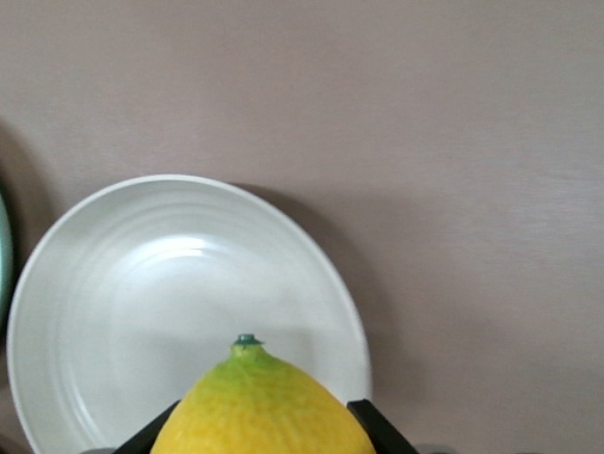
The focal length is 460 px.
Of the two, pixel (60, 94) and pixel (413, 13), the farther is pixel (60, 94).
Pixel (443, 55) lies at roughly 219mm from the camera.
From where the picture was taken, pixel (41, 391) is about 260mm away.
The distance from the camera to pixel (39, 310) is 257mm.
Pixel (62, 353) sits 263mm from the camera.
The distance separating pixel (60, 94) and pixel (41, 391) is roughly 170mm.
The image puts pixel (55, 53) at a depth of 267mm.
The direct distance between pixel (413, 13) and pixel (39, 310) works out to 252mm.
